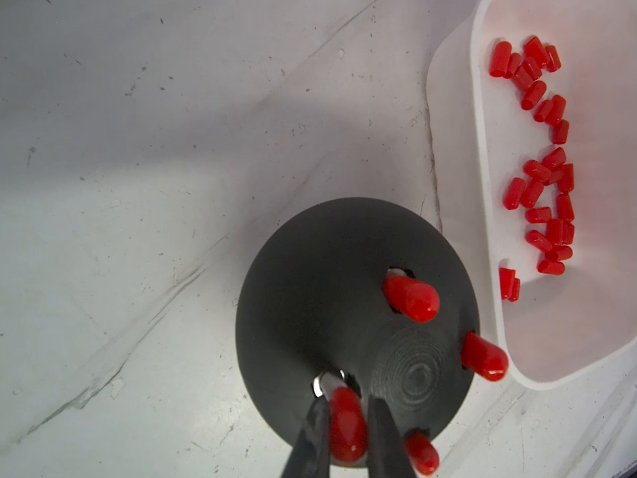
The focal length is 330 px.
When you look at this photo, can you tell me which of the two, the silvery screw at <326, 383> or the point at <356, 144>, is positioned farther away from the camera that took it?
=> point at <356, 144>
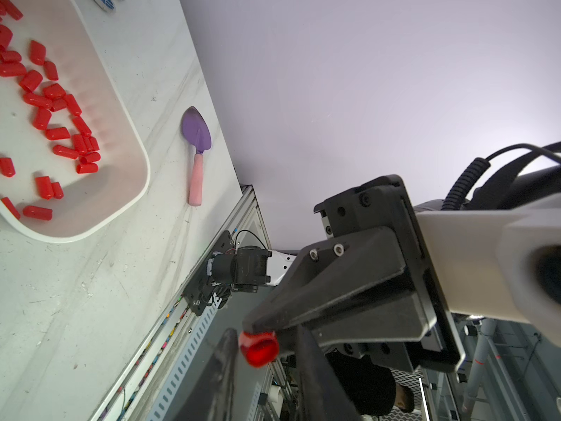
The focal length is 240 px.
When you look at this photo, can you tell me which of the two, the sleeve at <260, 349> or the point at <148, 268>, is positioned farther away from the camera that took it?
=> point at <148, 268>
